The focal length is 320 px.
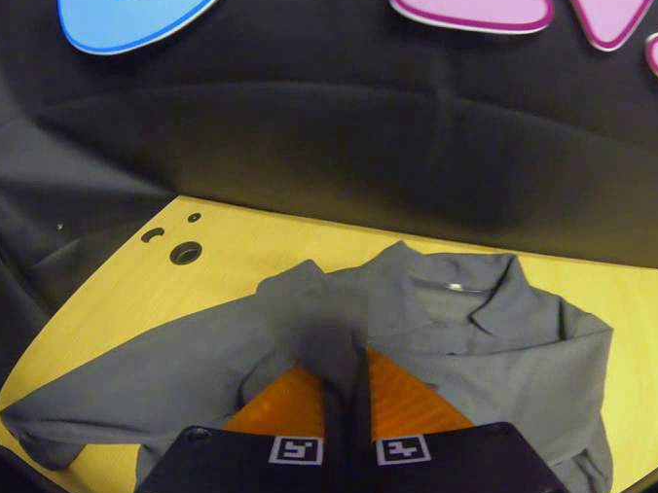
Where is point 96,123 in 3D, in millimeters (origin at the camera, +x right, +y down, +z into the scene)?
(-381, -212, 364)

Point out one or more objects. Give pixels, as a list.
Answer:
- outstretched sleeve (132, 381)
- table (639, 309)

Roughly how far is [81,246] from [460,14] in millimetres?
823

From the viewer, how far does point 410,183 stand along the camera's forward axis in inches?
12.88

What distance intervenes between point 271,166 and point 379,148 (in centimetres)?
14.6

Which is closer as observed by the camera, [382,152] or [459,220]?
[382,152]

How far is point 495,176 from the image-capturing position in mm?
277

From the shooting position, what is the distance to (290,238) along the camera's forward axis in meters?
0.46

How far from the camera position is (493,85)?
7.39 inches

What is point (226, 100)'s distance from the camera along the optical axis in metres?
0.28

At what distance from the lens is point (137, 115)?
327 mm

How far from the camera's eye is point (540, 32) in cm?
13.0

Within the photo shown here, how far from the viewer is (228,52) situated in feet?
0.72

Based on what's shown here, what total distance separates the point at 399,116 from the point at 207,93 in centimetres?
19.9

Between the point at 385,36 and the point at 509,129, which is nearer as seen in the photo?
the point at 385,36

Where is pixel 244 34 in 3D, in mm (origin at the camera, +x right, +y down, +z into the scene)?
(-74, -201, 199)

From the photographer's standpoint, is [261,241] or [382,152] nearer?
[382,152]

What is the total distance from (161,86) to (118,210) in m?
0.42
